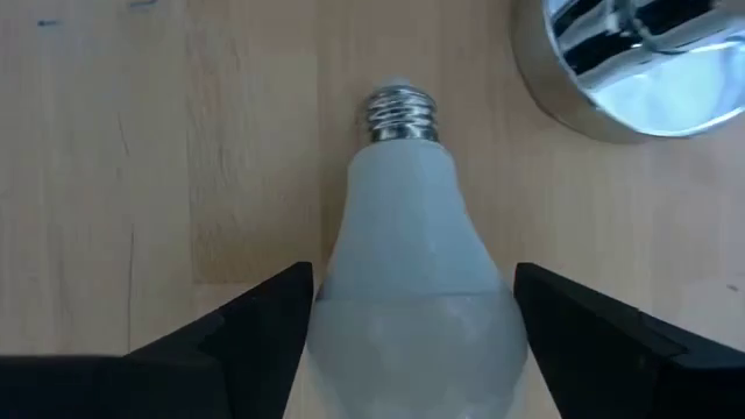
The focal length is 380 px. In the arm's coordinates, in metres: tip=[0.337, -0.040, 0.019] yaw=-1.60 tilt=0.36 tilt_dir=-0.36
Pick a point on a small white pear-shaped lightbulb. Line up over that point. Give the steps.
Small white pear-shaped lightbulb: at (414, 268)
Going straight down, the gripper lands at: (413, 274)
Offset right in the image ~ -0.004 m
Offset up in the image ~ 0.005 m
Image right, in the arm's axes = (cos(yaw), sin(yaw)) = (cos(-1.60), sin(-1.60)) = (-0.029, -1.000)
Image up, in the arm's axes = (-sin(yaw), cos(yaw)) = (1.000, -0.029)
Move = offset right * image right + offset up * image up = -0.004 * (-0.029, -1.000) + 0.005 * (1.000, -0.029) = (0.005, 0.004) m
New position = tip + move = (0.337, -0.040) + (0.005, 0.004) = (0.342, -0.036) m
Length of the move = sqrt(0.005**2 + 0.004**2) = 0.006 m
Lined up before moving (within 0.02 m)? 0.006 < 0.02, so yes
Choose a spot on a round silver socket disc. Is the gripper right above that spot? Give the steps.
Round silver socket disc: at (634, 70)
Going straight down, the gripper lands at: (413, 274)
Offset right in the image ~ 0.074 m
Offset up in the image ~ 0.063 m
Image right, in the arm's axes = (cos(yaw), sin(yaw)) = (cos(-1.60), sin(-1.60)) = (-0.029, -1.000)
Image up, in the arm's axes = (-sin(yaw), cos(yaw)) = (1.000, -0.029)
Move = offset right * image right + offset up * image up = 0.074 * (-0.029, -1.000) + 0.063 * (1.000, -0.029) = (0.061, -0.076) m
New position = tip + move = (0.337, -0.040) + (0.061, -0.076) = (0.398, -0.116) m
Length of the move = sqrt(0.061**2 + (-0.076)**2) = 0.097 m
Lined up (within 0.02 m)? 0.097 >= 0.02, so no
